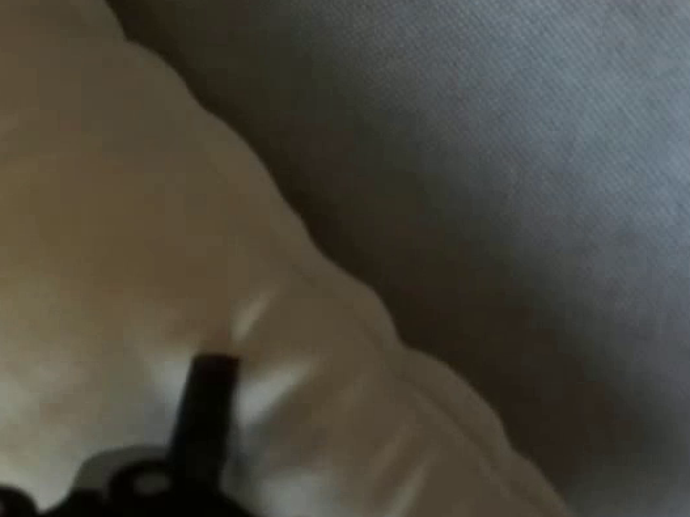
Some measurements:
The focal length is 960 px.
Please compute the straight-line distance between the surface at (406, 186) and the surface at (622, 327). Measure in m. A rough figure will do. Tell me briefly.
Approximately 0.06 m.
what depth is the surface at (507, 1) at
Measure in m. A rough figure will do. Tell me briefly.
I'd estimate 0.22 m.
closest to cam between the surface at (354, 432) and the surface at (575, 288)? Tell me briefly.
The surface at (354, 432) sits closer.
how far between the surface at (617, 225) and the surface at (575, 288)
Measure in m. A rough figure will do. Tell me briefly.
0.02 m
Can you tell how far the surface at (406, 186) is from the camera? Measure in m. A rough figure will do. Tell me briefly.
Close to 0.24 m.
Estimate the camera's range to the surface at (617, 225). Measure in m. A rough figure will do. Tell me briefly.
Maybe 0.23 m.
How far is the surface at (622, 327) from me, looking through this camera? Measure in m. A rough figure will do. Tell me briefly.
About 0.23 m.
